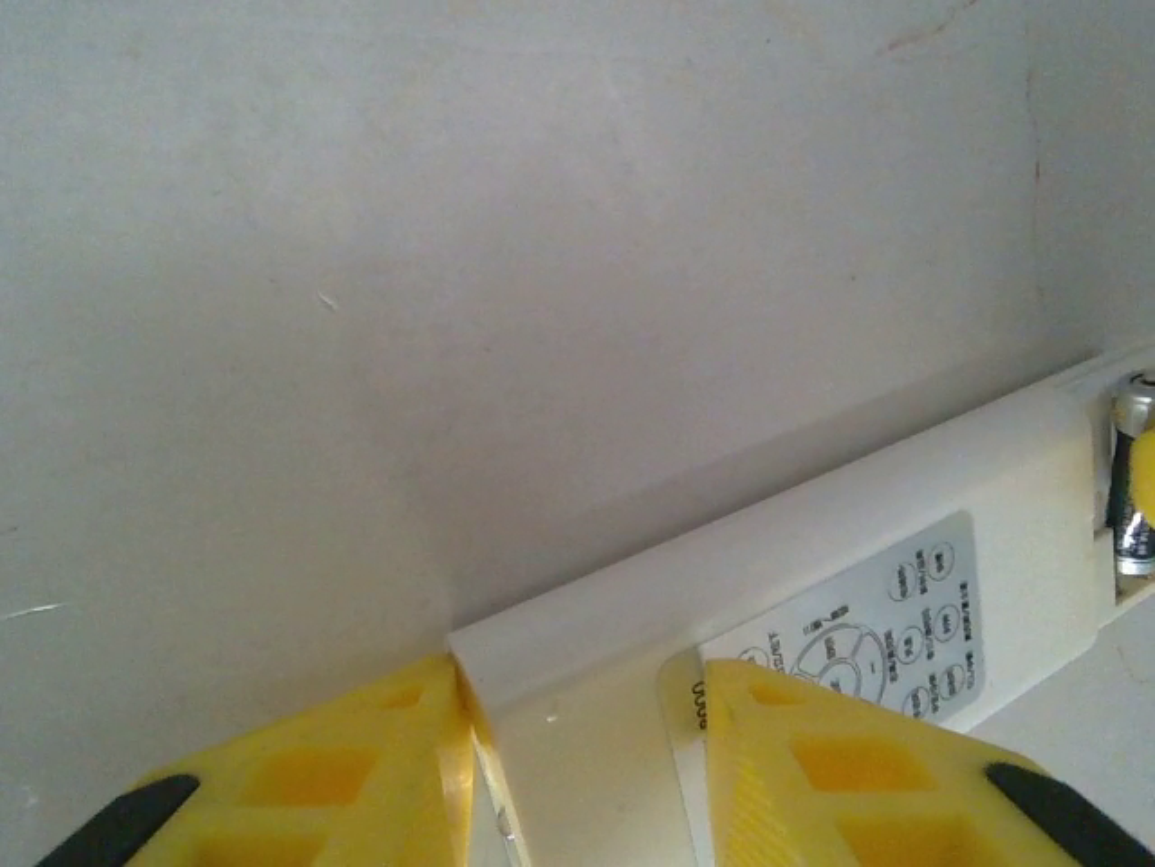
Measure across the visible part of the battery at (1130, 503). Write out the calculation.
Real size ≈ 3.7 cm
Edge pixels: (1130, 374), (1130, 575)
Size in the image = 575 − 374 = 201 px
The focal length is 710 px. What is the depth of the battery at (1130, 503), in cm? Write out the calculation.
Depth = focal length × real size / size in the image = 710 × 3.7 / 201 = 13.1 cm
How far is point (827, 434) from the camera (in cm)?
12.0
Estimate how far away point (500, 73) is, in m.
0.09
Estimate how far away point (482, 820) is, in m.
0.10
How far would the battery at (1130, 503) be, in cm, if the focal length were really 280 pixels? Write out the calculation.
Depth = focal length × real size / size in the image = 280 × 3.7 / 201 = 5.2 cm
